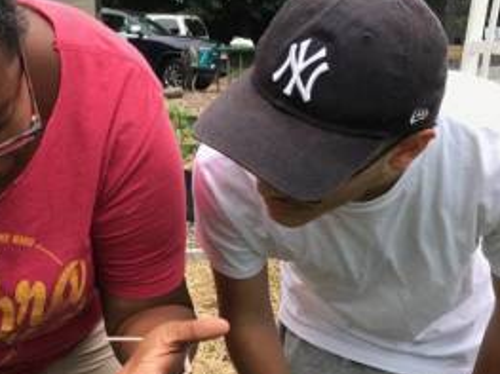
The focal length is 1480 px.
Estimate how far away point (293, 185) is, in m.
1.532
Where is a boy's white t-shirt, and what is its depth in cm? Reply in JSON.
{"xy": [413, 240], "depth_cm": 174.1}
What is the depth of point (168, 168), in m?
1.679
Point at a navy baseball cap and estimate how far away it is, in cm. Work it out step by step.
Pixel: (333, 84)
Endpoints: (240, 164), (426, 4)
Span in pixels = sqrt((426 - 240)**2 + (164 - 4)**2) = 245 px
Real span ~ 25.4 cm
Depth = focal length * real span / span in pixels = 1480 * 25.4 / 245 = 153.4 cm
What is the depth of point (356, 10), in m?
1.528
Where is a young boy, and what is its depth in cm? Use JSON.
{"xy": [383, 255], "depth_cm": 175.5}
